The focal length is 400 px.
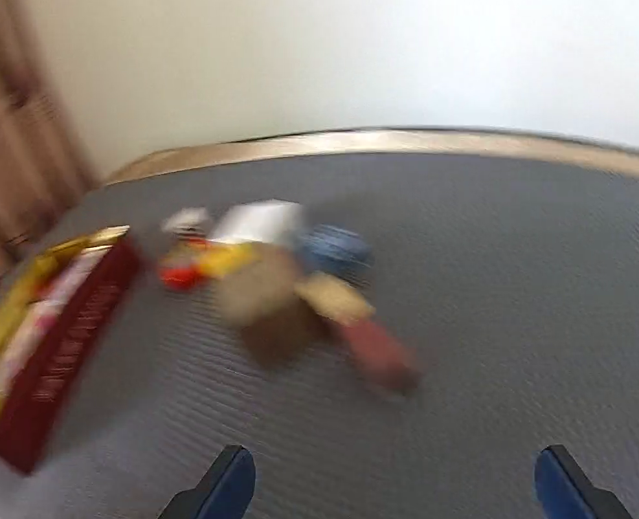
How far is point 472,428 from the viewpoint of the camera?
0.162 m

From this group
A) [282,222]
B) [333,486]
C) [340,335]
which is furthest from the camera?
[282,222]

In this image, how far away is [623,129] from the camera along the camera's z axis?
34.7cm

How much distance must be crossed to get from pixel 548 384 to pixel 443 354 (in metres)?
0.058

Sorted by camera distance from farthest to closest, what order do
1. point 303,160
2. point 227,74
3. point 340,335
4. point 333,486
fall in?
point 227,74, point 303,160, point 340,335, point 333,486

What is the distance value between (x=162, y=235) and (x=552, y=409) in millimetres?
414

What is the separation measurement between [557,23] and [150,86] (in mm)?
677

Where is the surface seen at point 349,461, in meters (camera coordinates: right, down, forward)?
(0.012, 0.093, 0.168)

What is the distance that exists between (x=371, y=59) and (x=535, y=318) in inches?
15.92

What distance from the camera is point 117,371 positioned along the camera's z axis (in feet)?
0.889

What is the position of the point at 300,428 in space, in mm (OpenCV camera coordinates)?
(-12, 85, 189)

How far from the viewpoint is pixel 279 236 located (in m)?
0.300

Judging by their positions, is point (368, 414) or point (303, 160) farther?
point (303, 160)

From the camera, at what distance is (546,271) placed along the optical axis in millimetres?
226

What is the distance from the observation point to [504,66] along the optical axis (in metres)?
0.390

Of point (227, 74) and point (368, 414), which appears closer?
point (368, 414)

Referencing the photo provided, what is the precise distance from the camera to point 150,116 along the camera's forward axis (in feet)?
2.373

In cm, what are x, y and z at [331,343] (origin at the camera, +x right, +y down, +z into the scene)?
(0.6, 4.8, 22.7)

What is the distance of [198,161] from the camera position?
0.609 meters

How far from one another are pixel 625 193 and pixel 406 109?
29.5 cm

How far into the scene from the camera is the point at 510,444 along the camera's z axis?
15.0cm

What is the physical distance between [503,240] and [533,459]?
0.162 metres
